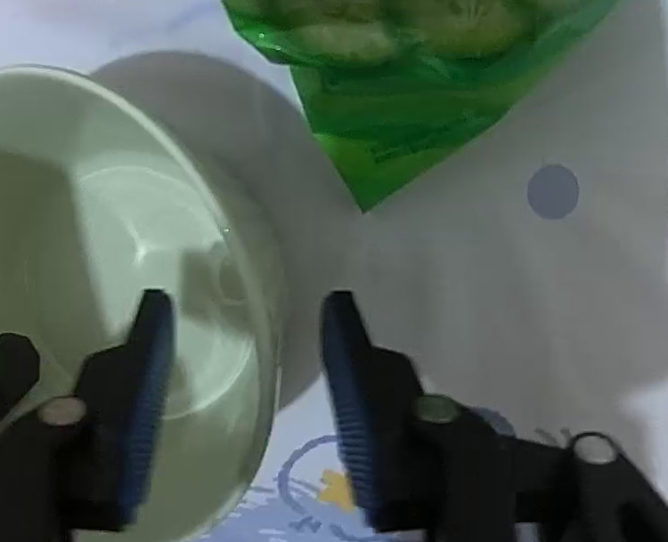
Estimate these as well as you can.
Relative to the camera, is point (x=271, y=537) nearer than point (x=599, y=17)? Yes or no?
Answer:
no
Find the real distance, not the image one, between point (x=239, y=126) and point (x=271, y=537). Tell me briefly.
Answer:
Around 139mm, point to point.
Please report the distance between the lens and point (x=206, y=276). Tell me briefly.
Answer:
151mm, roughly.
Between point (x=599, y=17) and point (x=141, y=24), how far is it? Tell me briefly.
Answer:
~130mm
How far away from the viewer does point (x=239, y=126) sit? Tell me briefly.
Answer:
Roughly 149mm from the viewpoint.
